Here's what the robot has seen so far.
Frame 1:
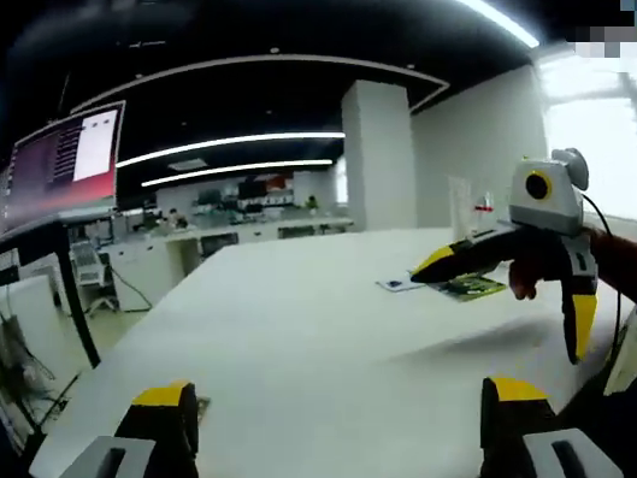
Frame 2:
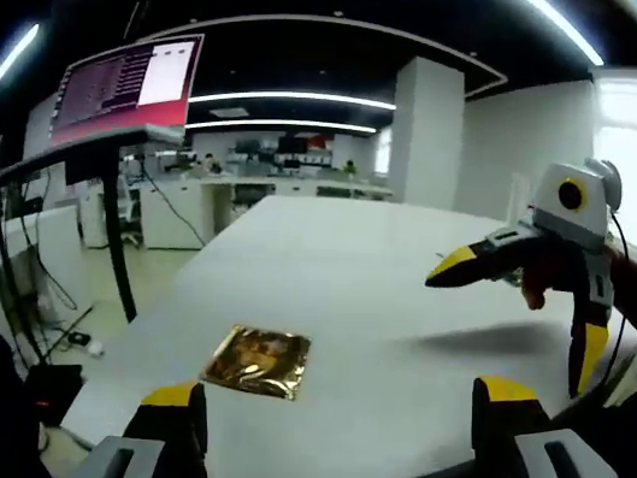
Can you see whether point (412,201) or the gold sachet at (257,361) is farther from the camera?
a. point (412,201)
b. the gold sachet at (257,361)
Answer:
a
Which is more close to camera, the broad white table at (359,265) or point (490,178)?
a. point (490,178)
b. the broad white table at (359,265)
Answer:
b
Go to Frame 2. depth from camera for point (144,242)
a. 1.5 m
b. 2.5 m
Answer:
b
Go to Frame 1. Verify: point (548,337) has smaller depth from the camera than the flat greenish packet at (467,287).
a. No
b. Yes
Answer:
b
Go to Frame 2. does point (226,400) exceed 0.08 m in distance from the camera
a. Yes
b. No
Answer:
a
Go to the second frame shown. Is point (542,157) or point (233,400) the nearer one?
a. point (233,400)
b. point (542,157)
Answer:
a
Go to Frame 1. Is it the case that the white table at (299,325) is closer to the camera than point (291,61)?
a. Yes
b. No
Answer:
a
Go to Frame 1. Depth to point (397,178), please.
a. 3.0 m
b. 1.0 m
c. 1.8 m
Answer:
a
